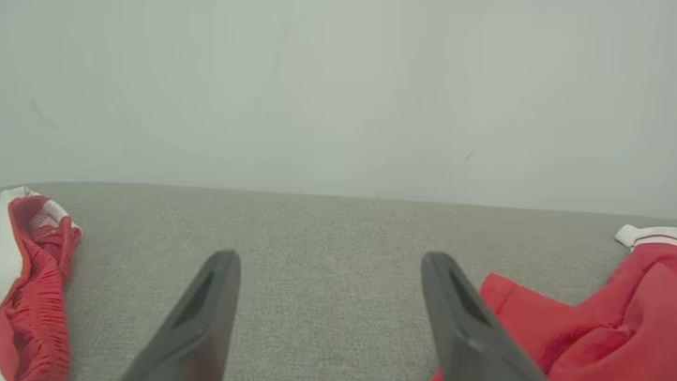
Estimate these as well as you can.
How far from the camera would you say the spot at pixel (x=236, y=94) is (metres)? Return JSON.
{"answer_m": 0.603}
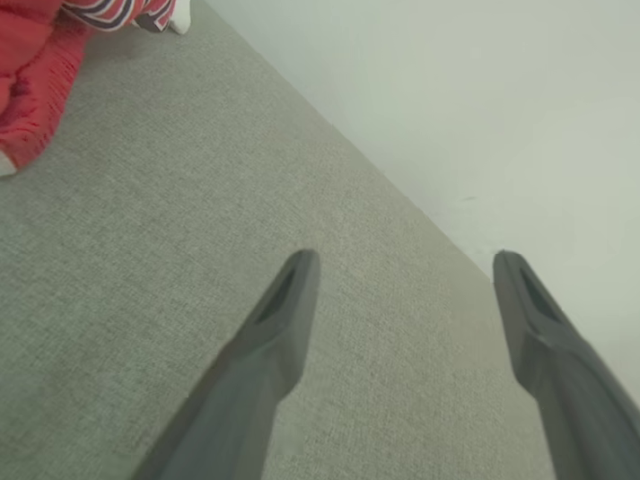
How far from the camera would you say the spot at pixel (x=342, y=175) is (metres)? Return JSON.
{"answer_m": 0.376}
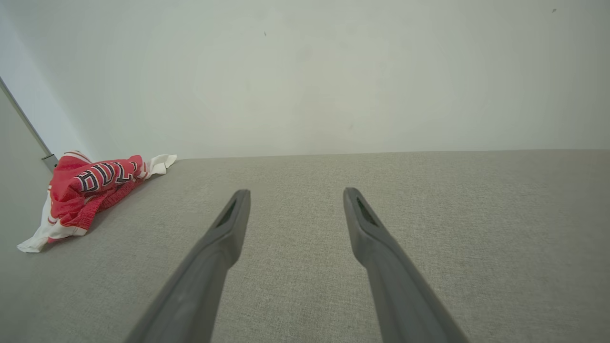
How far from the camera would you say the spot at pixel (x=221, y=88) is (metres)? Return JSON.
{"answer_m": 0.655}
